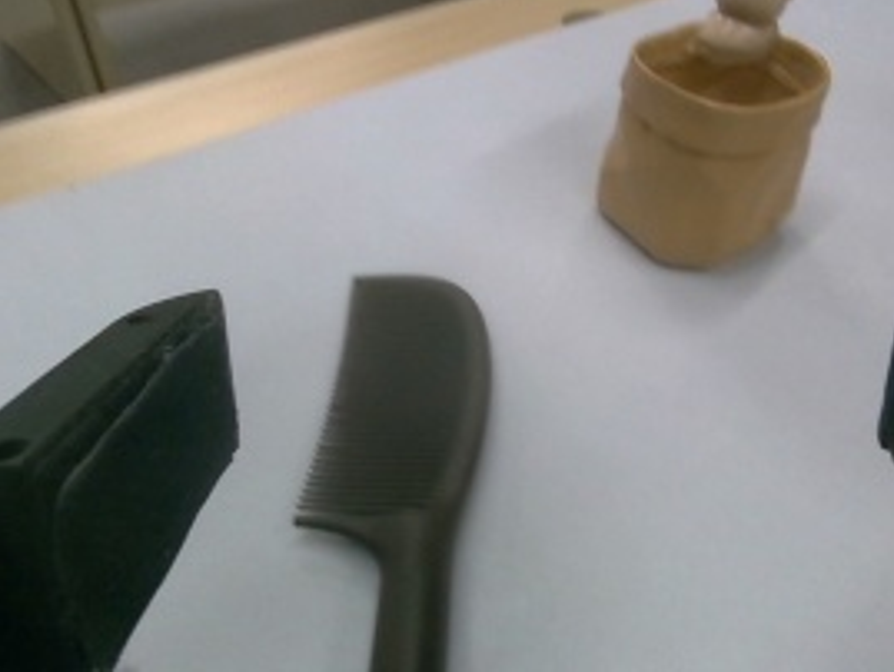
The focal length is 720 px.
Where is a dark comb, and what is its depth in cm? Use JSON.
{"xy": [403, 424], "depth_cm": 22.4}
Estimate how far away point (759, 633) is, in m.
0.195
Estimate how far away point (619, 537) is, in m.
0.212
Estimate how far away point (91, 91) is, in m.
1.352
